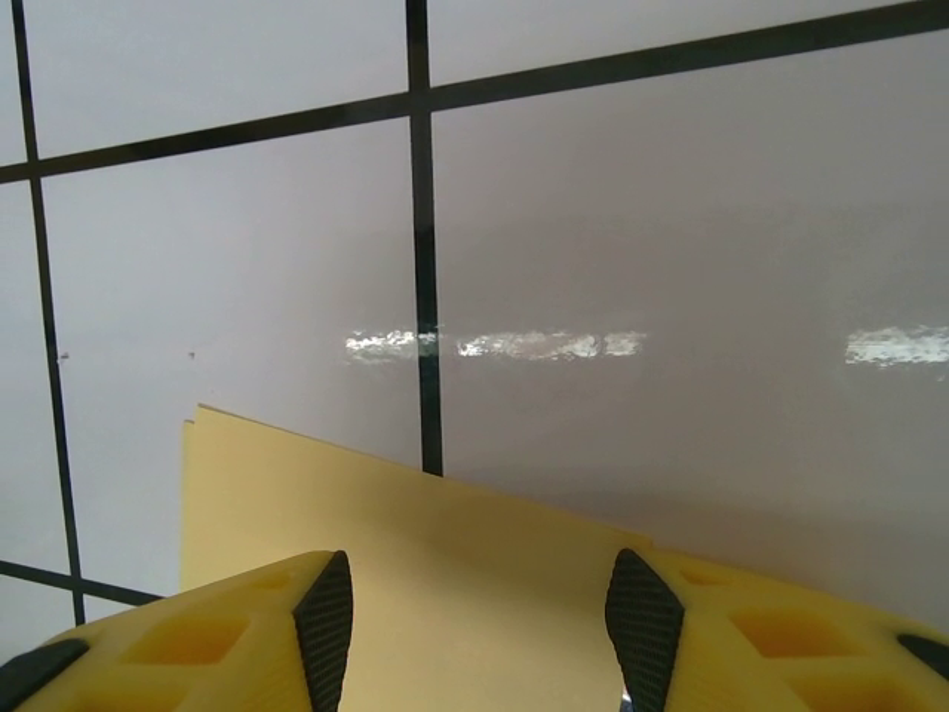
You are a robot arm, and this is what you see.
side shift to align with the yellow paper at (479, 586): Left: 1 mm
the yellow paper at (479, 586) approach depth from fingertips: 6 mm
